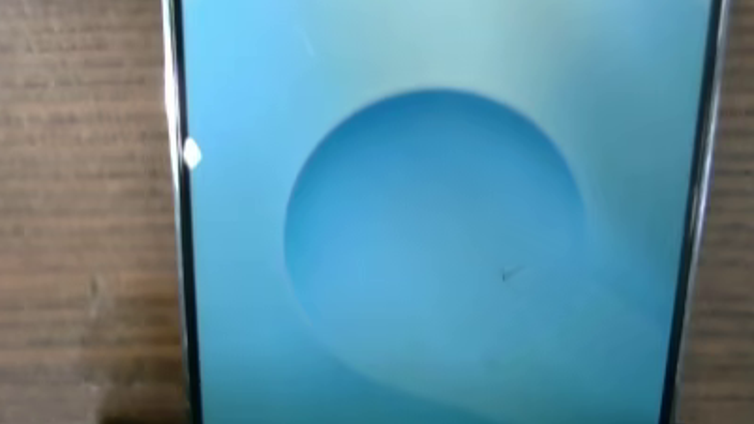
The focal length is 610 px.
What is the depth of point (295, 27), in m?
0.07
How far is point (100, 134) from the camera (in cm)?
8.8
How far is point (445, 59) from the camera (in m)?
0.07
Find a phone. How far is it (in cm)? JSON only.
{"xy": [445, 59], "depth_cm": 7.5}
